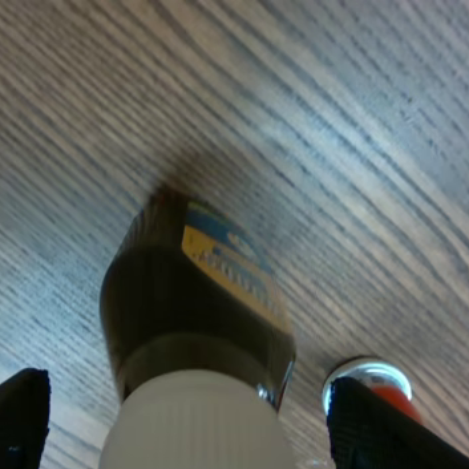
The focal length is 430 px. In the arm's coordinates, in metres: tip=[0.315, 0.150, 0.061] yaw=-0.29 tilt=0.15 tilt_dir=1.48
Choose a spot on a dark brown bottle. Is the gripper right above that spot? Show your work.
Dark brown bottle: at (193, 312)
Going straight down, the gripper lands at: (191, 273)
Error right in the picture ≈ 0.002 m
Error up in the picture ≈ 0.022 m (measured parallel to the ground, though from here the point appears below the landing spot)
Picture right, in the arm's axes = (cos(yaw), sin(yaw)) = (cos(-0.29), sin(-0.29)) = (0.958, -0.286)
Picture up, in the arm's axes = (-sin(yaw), cos(yaw)) = (0.286, 0.958)
Move = error right * picture right + error up * picture up = 0.002 * (0.958, -0.286) + 0.022 * (0.286, 0.958) = (0.008, 0.021) m
New position = tip + move = (0.315, 0.150) + (0.008, 0.021) = (0.323, 0.171) m
Distance to move = sqrt(0.008^2 + 0.021^2) = 0.022 m
Lined up (within 0.02 m)? 0.022 >= 0.02, so no
